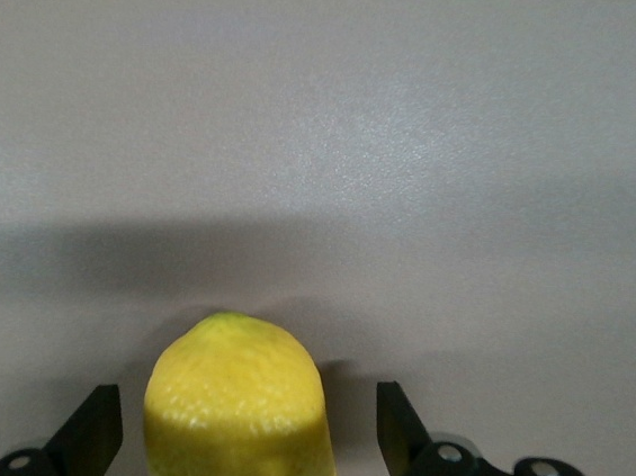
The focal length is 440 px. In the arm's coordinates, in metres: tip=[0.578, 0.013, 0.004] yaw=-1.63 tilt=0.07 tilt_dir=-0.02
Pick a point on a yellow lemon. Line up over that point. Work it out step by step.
Yellow lemon: at (239, 410)
Spot straight below the gripper: (249, 389)
Gap right in the image ≈ -0.001 m
Gap up in the image ≈ 0.010 m (measured in the arm's xy plane; from this camera angle, the point appears below the landing spot)
Image right, in the arm's axes = (cos(yaw), sin(yaw)) = (cos(-1.63), sin(-1.63)) = (-0.059, -0.998)
Image up, in the arm's axes = (-sin(yaw), cos(yaw)) = (0.998, -0.059)
Move = gap right × image right + gap up × image up = -0.001 × (-0.059, -0.998) + 0.010 × (0.998, -0.059) = (0.010, 0.000) m
Goal = tip + move = (0.578, 0.013) + (0.010, 0.000) = (0.588, 0.013) m
Distance to move = √(0.010² + 0.000²) = 0.010 m
Lined up to begin with (within 0.02 m)? 0.010 < 0.02, so yes
